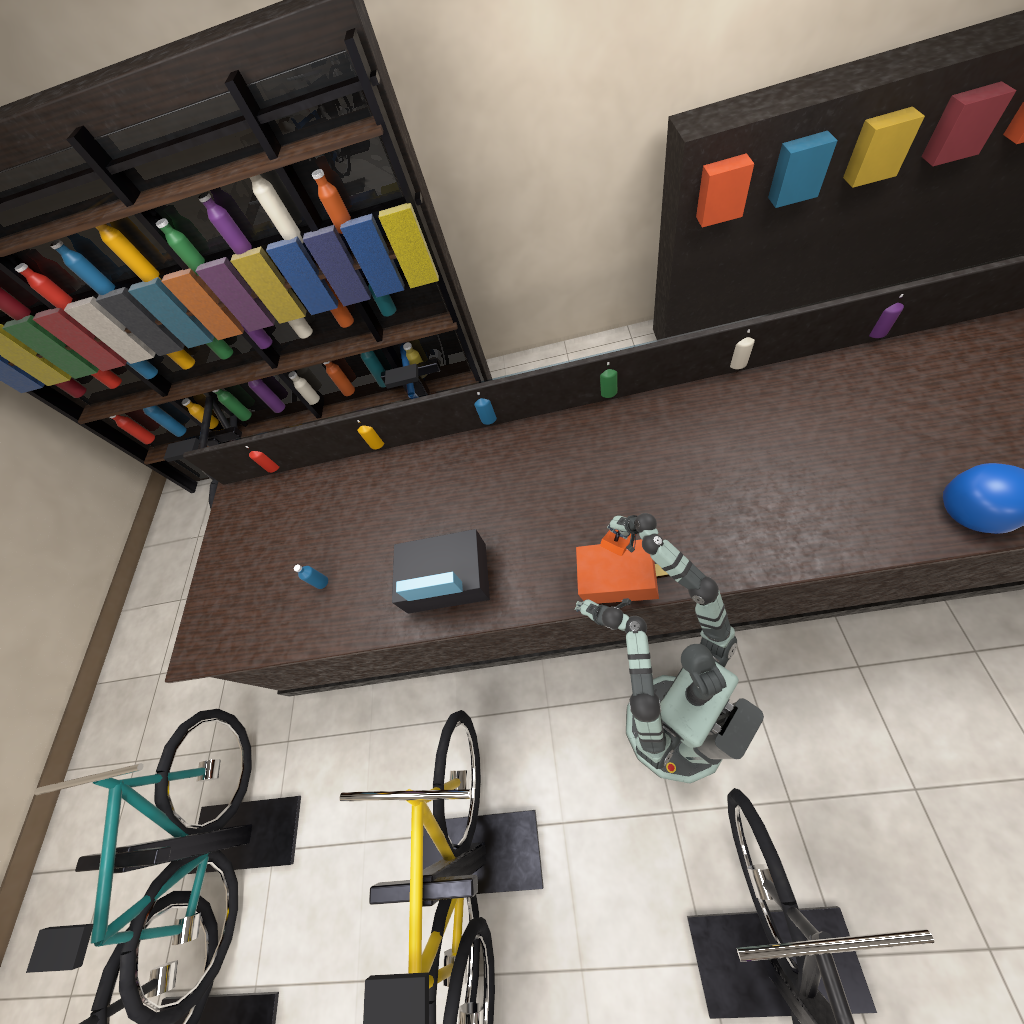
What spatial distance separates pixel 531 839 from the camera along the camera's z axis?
2.485 m

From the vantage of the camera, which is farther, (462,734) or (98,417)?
(98,417)

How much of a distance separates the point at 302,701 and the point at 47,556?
7.612 feet

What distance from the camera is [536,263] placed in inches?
142.35

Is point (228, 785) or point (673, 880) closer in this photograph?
point (673, 880)

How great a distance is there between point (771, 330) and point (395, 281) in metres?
2.095

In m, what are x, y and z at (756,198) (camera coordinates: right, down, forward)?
(1.571, -2.014, 2.889)

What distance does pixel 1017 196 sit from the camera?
3.044 m

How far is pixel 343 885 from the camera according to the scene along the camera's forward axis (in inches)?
102.12

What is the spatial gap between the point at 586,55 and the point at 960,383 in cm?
268.1

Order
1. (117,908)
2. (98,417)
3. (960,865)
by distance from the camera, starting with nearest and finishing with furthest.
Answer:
1. (960,865)
2. (117,908)
3. (98,417)

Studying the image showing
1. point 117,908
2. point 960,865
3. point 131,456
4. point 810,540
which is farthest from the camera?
point 131,456

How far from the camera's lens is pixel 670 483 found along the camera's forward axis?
88.67 inches

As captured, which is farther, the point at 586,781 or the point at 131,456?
the point at 131,456

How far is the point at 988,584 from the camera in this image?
8.013 feet

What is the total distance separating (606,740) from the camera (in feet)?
8.726

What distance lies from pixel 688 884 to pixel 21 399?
5558 mm

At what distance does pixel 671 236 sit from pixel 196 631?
386.7cm

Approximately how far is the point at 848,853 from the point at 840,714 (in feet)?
2.111

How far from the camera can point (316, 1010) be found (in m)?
2.357

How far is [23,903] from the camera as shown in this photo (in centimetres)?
291.8

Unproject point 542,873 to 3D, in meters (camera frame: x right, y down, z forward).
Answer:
(0.165, 1.952, 2.428)

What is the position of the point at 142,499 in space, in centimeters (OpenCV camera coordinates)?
(-351.2, -11.9, 427.5)
